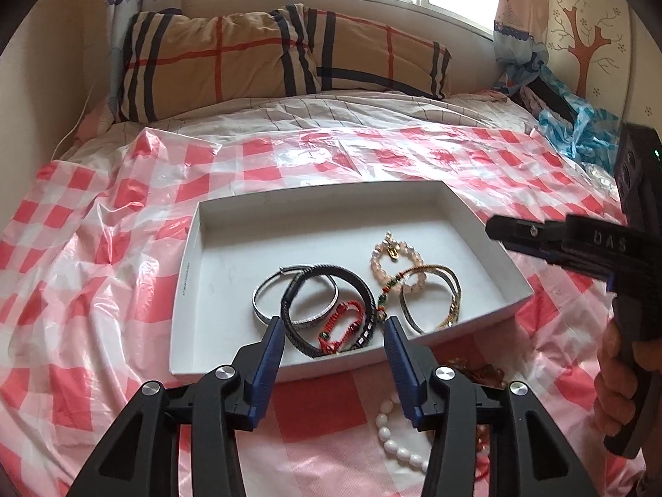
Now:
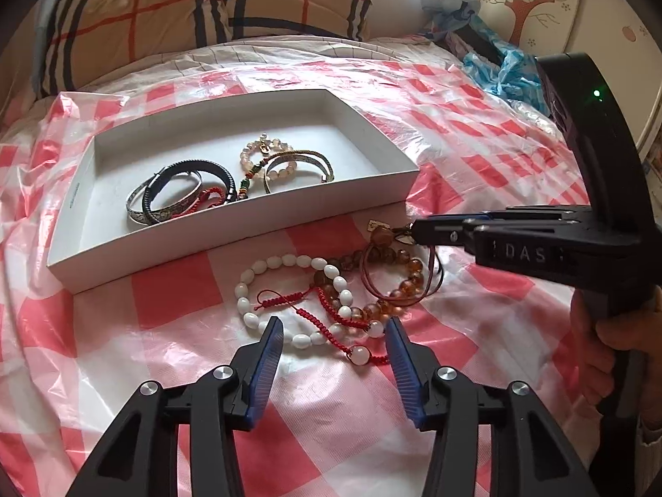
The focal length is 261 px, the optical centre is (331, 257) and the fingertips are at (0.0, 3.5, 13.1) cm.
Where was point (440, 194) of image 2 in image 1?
[542, 308]
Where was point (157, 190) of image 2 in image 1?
[292, 297]
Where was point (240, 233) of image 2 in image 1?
[380, 358]
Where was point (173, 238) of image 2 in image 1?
[327, 367]
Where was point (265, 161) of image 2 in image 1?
[400, 275]
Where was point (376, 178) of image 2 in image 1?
[502, 309]
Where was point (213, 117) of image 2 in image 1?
[333, 203]
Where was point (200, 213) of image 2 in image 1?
[357, 353]
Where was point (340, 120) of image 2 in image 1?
[455, 218]
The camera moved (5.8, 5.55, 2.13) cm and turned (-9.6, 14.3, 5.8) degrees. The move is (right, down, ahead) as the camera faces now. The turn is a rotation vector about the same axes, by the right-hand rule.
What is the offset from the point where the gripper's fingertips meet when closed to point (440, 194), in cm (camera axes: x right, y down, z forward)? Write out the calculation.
In image 1: (542, 308)
Lens distortion: too large to triangulate
Depth by eye ≈ 22.7 cm
Right of the camera ≈ 10.3 cm
Down from the camera ≈ -5.9 cm
Offset = (right, down, depth) − fingertips = (10.3, -5.9, 22.7) − (0.0, 3.5, 13.1) = (10.3, -9.4, 9.6) cm
Between the fingers? no
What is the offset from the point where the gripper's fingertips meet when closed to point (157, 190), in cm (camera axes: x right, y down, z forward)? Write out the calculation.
In image 1: (292, 297)
Lens distortion: too large to triangulate
Depth by eye ≈ 16.2 cm
Right of the camera ≈ -13.3 cm
Down from the camera ≈ -5.1 cm
Offset = (right, down, depth) − fingertips = (-13.3, -5.1, 16.2) − (0.0, 3.5, 13.1) = (-13.3, -8.6, 3.1) cm
Between the fingers? no
